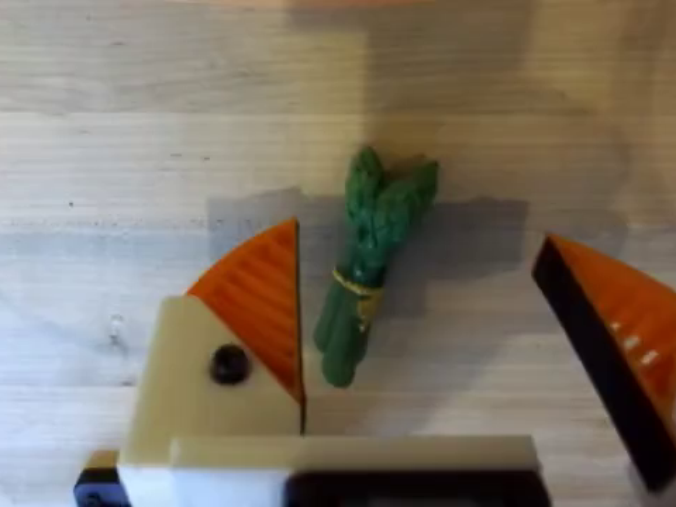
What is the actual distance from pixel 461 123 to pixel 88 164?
0.440 feet

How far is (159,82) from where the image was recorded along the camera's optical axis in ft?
0.563

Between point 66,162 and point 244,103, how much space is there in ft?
0.226

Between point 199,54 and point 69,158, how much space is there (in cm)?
6.1

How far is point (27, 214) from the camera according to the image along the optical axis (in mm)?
186

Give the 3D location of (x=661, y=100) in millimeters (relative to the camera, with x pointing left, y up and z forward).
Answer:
(-109, 52, 184)

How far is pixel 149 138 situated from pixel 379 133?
82mm

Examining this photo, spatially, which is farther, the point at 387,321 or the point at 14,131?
the point at 387,321

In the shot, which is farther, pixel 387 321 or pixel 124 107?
pixel 387 321

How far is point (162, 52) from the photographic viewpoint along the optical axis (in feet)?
0.552

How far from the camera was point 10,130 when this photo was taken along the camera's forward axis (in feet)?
0.573

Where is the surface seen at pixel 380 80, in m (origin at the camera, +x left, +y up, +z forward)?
(-0.014, 0.058, 0.176)

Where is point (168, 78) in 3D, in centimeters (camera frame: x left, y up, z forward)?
(5.8, 6.0, 17.1)

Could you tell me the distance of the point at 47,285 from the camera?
0.649ft

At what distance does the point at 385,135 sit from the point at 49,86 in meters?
0.117

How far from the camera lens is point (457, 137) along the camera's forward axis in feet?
0.606

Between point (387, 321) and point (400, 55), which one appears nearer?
point (400, 55)

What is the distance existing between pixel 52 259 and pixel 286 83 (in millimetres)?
114

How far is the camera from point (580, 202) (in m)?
0.196

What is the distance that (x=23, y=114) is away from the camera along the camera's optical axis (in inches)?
6.81

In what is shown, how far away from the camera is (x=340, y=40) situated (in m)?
0.170
